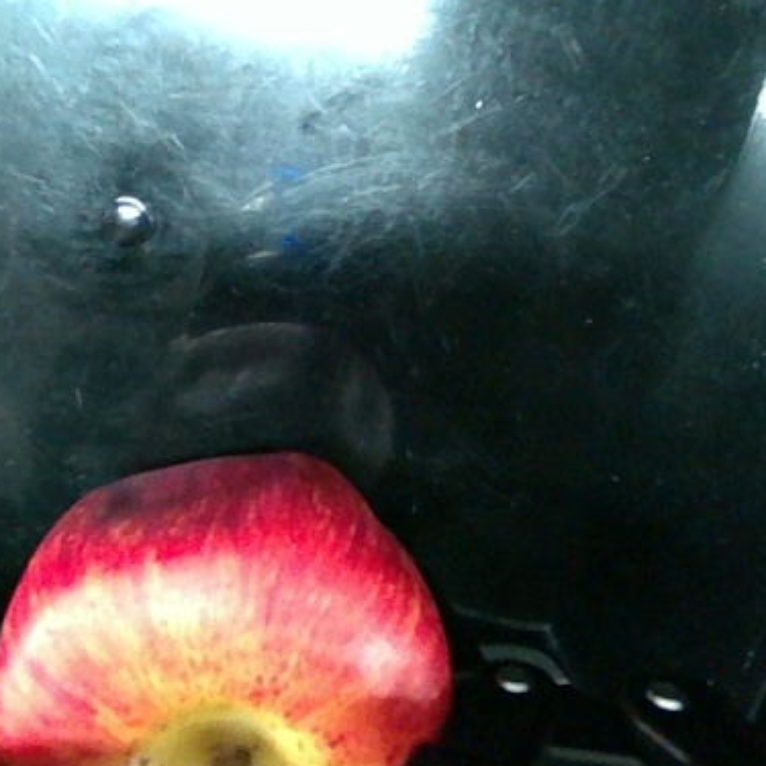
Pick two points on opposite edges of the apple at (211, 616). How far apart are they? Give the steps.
Real span ~ 6.0 cm
Edge pixels: (5, 616), (440, 616)
Apparent span = 440 - 5 = 435 px
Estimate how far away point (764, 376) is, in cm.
15.2
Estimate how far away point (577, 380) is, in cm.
15.3
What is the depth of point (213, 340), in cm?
15.3
